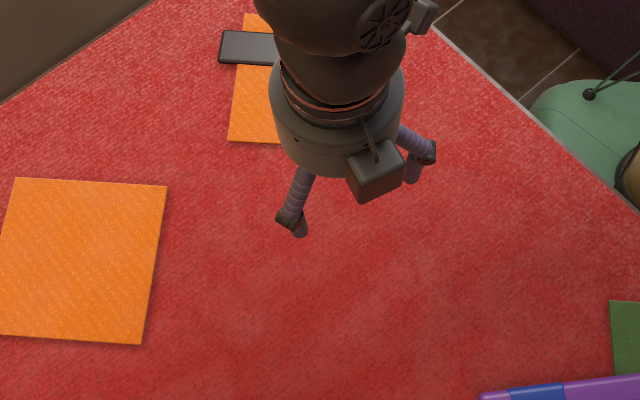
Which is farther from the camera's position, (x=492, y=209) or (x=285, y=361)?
(x=492, y=209)

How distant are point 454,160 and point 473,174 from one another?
0.025m

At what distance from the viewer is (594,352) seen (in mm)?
595

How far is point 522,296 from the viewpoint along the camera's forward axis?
2.018 ft

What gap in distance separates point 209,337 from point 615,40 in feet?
4.084

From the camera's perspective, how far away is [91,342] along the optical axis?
609 millimetres

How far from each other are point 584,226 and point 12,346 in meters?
0.597

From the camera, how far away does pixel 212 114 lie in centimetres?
69.2

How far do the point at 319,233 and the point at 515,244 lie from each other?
0.204m

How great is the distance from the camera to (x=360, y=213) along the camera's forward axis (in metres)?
0.648

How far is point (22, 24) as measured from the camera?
139.8 centimetres

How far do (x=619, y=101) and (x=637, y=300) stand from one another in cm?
78.5

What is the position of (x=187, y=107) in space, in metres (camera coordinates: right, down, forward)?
(-0.151, -0.106, 0.696)

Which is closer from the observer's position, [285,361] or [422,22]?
[422,22]

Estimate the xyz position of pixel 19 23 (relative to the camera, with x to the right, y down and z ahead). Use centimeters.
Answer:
(-68.5, -40.2, 139.0)

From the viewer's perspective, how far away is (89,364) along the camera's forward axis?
1.974 feet

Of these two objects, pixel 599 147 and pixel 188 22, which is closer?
pixel 188 22

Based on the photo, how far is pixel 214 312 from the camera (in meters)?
0.616

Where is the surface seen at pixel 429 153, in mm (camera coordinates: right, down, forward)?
(79, -34, 441)

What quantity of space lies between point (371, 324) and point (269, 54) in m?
0.328

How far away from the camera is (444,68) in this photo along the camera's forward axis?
70.5cm

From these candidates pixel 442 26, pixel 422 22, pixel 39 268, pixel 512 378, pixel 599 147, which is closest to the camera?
pixel 422 22

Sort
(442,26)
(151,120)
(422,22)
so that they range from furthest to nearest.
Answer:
(442,26) > (151,120) > (422,22)
